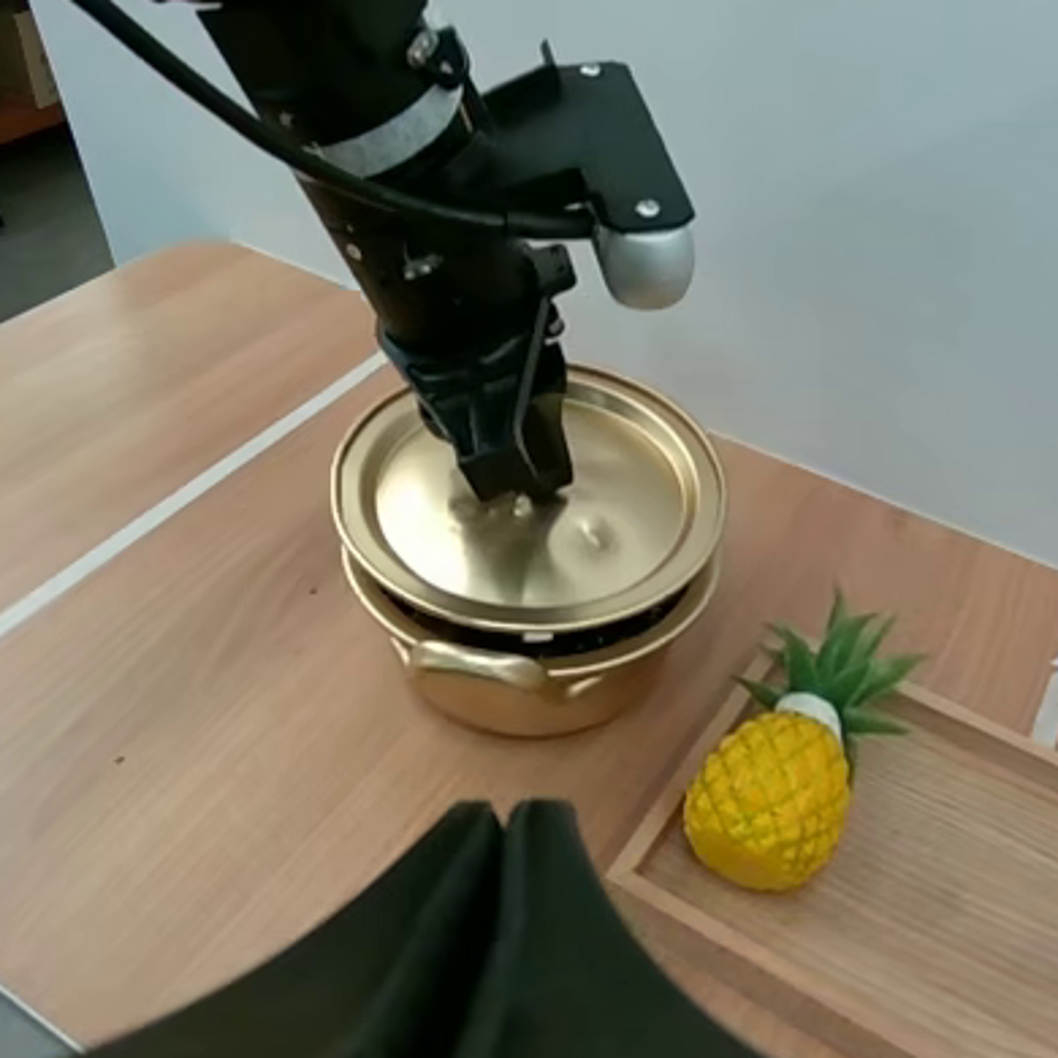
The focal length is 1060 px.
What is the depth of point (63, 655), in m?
0.484
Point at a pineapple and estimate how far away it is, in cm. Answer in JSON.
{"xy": [769, 796], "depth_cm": 38.1}
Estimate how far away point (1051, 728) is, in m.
0.497
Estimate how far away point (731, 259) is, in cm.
57.5
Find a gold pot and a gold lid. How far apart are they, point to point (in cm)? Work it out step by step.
Gold pot: pixel (527, 617), depth ≈ 40.3 cm
Gold lid: pixel (587, 557), depth ≈ 43.7 cm
Offset in the image plane ≈ 3.1 cm
Depth offset = 43.7 - 40.3 = 3.4 cm
Straight-line distance = √(offset in the image plane² + depth offset²) = √(3.1² + 3.4²) = 4.6 cm
